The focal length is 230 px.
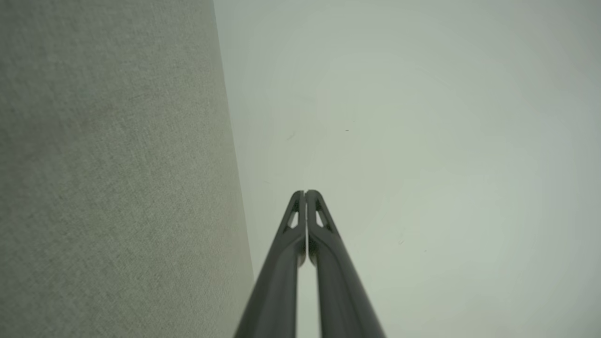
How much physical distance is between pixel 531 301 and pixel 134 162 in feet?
3.723

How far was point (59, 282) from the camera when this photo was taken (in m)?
0.103

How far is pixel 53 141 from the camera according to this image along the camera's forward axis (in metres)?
0.102

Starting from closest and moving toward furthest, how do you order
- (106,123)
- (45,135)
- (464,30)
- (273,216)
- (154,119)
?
(45,135)
(106,123)
(154,119)
(464,30)
(273,216)

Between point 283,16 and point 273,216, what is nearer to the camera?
point 283,16

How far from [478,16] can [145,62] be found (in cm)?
57.6

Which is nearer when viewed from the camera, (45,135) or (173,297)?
(45,135)

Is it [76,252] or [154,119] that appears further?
[154,119]

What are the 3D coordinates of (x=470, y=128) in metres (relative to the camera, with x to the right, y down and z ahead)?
(0.400, -0.080, 0.520)

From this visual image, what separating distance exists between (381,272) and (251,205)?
472mm

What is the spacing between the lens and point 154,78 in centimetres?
16.9

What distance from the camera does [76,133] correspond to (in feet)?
0.370

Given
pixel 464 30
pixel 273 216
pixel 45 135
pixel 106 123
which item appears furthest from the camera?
pixel 273 216

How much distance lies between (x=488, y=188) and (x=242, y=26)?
70.0 centimetres

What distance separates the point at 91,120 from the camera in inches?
4.72

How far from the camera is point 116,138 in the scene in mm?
136

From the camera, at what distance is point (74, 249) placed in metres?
0.111

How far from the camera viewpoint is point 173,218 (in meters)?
0.188

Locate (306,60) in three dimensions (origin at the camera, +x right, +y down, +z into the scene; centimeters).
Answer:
(1.7, -21.7, 48.8)

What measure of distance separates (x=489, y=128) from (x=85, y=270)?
69.6 centimetres

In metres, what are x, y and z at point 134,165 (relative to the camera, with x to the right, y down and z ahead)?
(-0.107, 0.002, 0.149)

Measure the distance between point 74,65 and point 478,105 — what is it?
648mm

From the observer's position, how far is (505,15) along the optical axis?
424 mm
